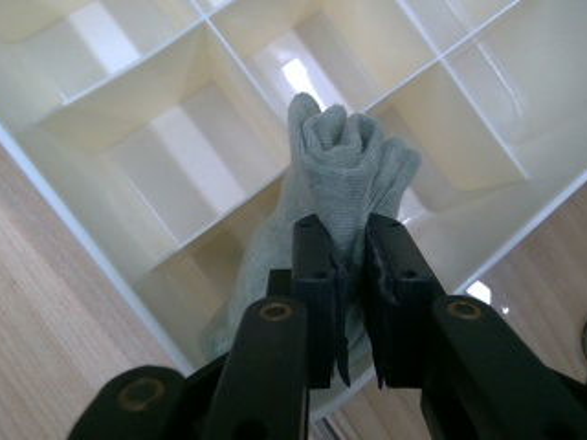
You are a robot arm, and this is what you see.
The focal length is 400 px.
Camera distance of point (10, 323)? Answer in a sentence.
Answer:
Point (10, 323) sits about 167 millimetres away.
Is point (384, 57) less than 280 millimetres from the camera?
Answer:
Yes
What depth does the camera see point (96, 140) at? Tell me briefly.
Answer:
About 160 millimetres from the camera.
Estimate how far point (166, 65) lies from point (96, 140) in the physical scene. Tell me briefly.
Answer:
Around 43 millimetres.
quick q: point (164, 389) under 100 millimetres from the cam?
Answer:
Yes
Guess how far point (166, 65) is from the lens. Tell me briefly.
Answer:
Close to 144 millimetres.
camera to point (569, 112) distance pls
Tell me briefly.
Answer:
Looks like 174 millimetres.
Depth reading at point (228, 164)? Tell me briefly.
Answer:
Approximately 180 millimetres.
